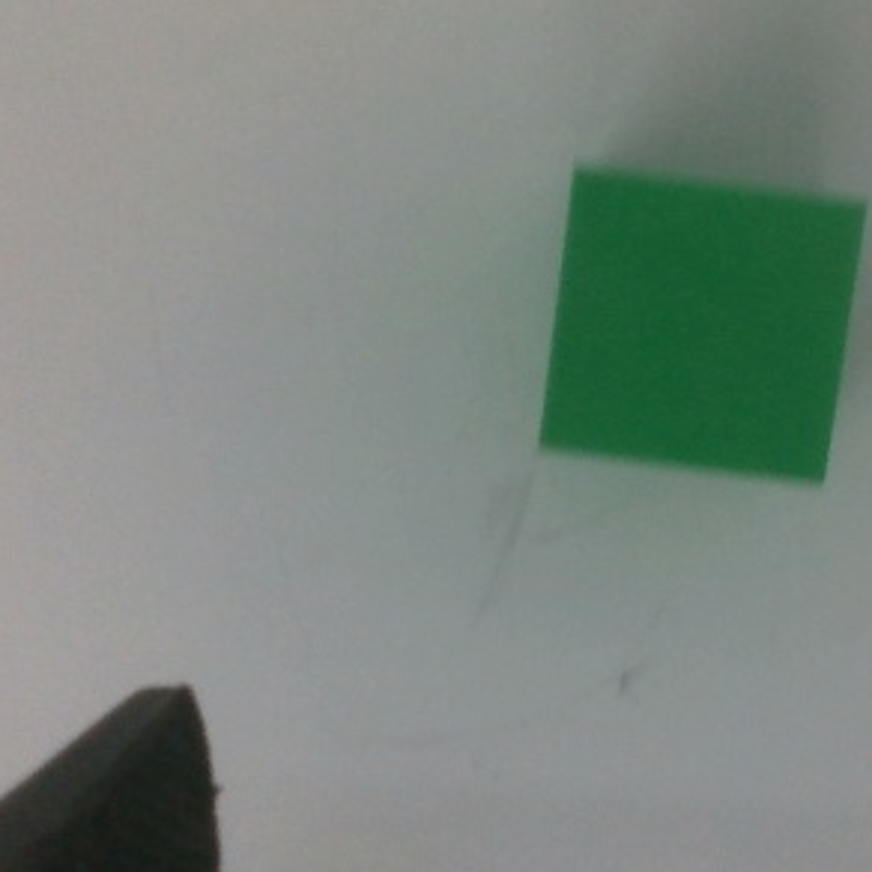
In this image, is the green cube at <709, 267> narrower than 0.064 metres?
yep
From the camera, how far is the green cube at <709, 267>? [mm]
229
